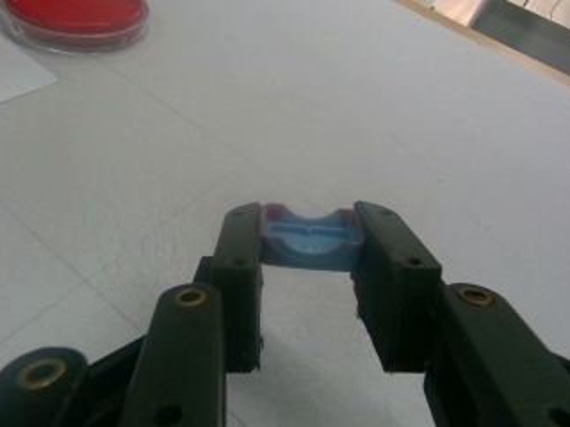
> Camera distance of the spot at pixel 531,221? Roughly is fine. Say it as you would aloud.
twenty-one centimetres
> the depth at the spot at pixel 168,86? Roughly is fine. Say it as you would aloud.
twenty-one centimetres
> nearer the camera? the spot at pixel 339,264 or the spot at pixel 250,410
the spot at pixel 339,264
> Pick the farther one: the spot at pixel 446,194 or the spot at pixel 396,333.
the spot at pixel 446,194
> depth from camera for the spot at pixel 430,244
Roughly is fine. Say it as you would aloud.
eighteen centimetres
